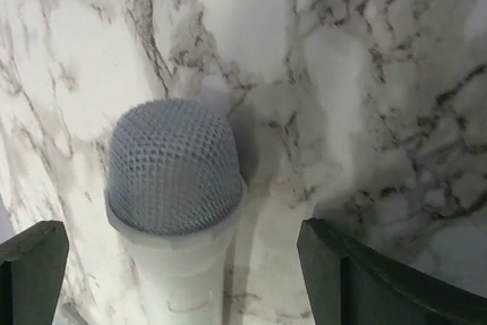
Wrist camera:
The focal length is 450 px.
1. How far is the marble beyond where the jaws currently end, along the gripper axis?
1.6 centimetres from the fingertips.
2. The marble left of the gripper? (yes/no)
No.
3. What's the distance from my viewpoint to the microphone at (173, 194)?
Roughly 13.3 centimetres from the viewpoint.
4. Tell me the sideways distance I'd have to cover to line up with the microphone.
Close to 0.2 centimetres to the left.
